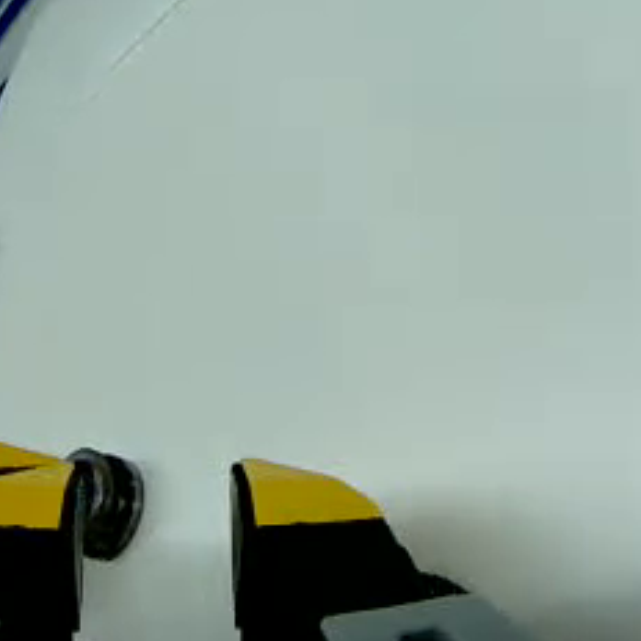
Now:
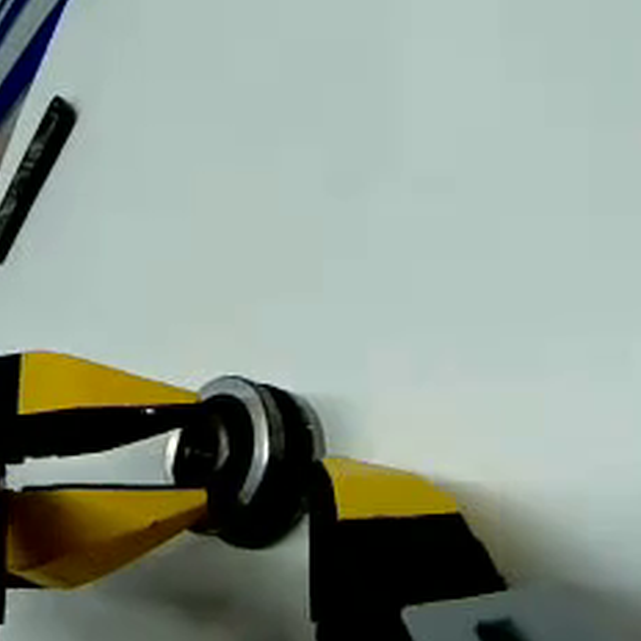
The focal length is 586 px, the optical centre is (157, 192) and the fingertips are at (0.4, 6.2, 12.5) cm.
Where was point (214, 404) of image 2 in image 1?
[79, 463]
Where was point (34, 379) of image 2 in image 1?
out of view
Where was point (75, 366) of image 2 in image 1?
out of view
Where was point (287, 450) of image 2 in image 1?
[123, 491]
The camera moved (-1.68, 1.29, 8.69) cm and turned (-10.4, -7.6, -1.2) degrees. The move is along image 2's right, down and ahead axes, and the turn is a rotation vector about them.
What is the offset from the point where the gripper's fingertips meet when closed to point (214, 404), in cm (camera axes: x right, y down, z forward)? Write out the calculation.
Same point in image 1: (79, 463)
Lens distortion: too large to triangulate
Depth: about 14.0 cm
Right of the camera: about 1.4 cm
Down from the camera: about 5.3 cm
From the fingertips = (right, down, depth) - fingertips = (1.4, 5.3, 14.0) - (0.4, 6.2, 12.5) = (1.0, -0.9, 1.5) cm
Is that point where the fingertips would close? maybe
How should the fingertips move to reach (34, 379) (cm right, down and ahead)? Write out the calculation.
Same point in image 1: out of view, so can't triangulate
Depth: about 14.8 cm
Right of the camera: about -3.3 cm
Down from the camera: about 5.0 cm
From the fingertips = (right, down, depth) - fingertips = (-3.3, 5.0, 14.8) - (0.4, 6.2, 12.5) = (-3.7, -1.2, 2.3) cm
Is that point where the fingertips would close? no
